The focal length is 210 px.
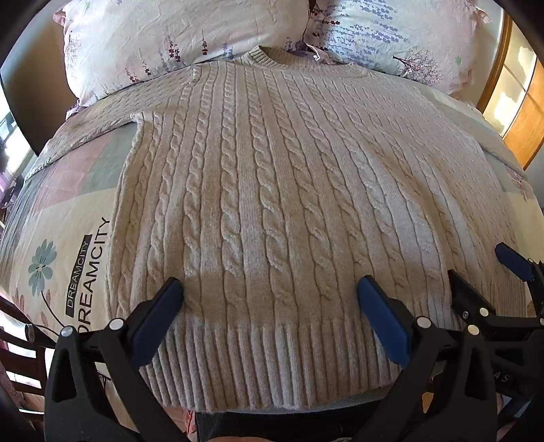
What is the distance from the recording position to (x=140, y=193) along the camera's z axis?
151mm

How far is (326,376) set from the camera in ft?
0.309

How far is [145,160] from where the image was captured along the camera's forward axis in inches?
6.59

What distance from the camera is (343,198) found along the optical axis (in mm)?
148

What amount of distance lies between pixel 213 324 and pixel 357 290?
3.45 inches

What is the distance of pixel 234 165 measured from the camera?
162mm

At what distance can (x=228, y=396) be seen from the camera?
3.49 inches

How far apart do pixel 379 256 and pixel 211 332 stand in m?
0.117

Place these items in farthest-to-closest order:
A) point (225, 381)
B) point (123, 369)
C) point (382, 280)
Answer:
1. point (382, 280)
2. point (225, 381)
3. point (123, 369)

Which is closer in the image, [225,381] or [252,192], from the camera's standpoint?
[225,381]

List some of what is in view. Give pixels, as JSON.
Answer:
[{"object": "bedspread", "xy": [68, 217]}, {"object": "dark chair", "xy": [20, 339]}, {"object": "cream cable-knit sweater", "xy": [272, 177]}]

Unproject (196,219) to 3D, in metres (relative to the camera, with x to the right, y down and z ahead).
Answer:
(-0.049, -0.007, 0.138)

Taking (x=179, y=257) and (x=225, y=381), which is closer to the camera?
(x=225, y=381)

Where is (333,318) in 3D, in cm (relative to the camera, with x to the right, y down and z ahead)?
(3.8, 5.2, 11.2)

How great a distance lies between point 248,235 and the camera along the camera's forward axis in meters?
0.133

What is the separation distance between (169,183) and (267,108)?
0.137m

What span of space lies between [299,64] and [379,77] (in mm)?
167

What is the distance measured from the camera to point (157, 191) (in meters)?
0.151
